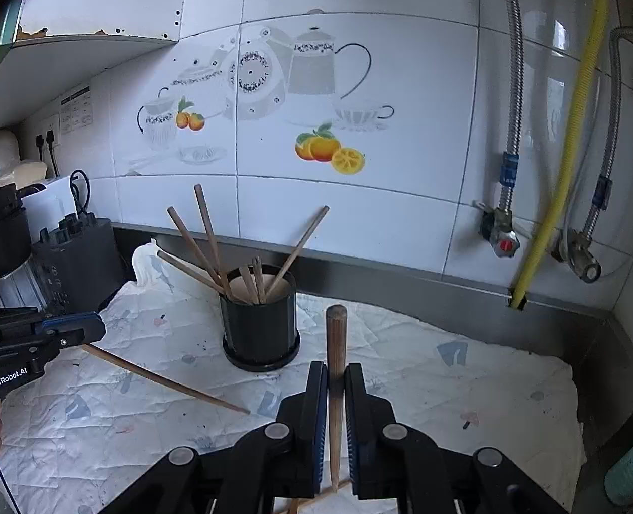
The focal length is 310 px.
Query: Is it the case that the surface at (160, 171) is closer to the camera than the surface at (231, 343)? Return a boolean.
Result: false
Query: Range to the surface at (93, 139) (meters)? Leave out the unit.
Result: 0.478
Query: Which of these two is further from the camera: the surface at (259, 456), the surface at (418, 235)?
Result: surface at (418, 235)
Query: Guess how far the surface at (529, 372) is from the lens. Report lengths in meters. Leave out the unit.
Result: 0.317
Query: What is the Euclidean distance between the surface at (160, 171) and the surface at (418, 235) (meters)? Leave out the unit.
Result: 0.415
Query: How much distance separates the camera from the surface at (469, 383) (meters)? Leave out the unit.
Result: 0.324
Query: Please give distance of the surface at (259, 456) from the surface at (529, 372). Report lengths in meters. Leave out the unit.
Result: 0.402
